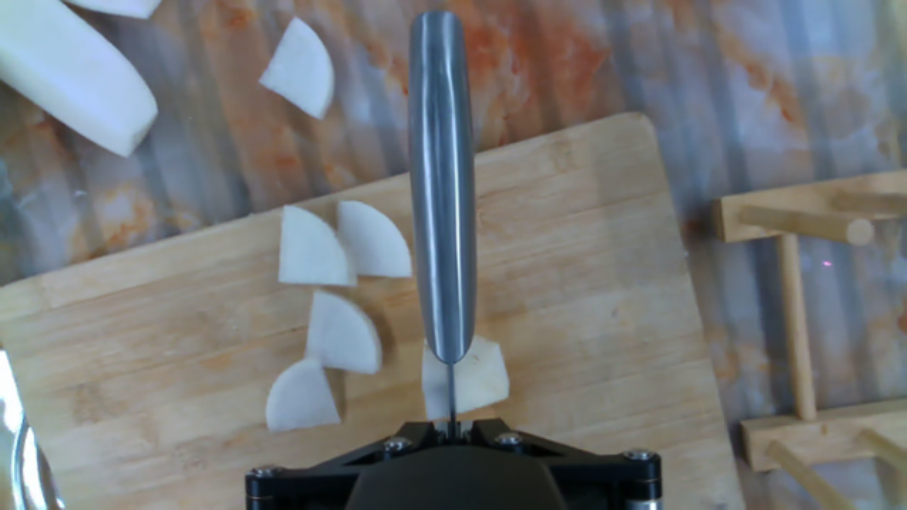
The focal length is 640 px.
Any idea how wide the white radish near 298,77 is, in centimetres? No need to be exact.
Probably around 3 cm.

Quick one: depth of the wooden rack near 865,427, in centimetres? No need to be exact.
Roughly 31 cm.

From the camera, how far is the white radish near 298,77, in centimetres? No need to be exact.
The depth is 31 cm.

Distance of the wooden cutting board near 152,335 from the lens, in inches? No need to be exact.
Its depth is about 12 in.

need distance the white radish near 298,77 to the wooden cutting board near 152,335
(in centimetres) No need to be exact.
It comes to 15 cm.

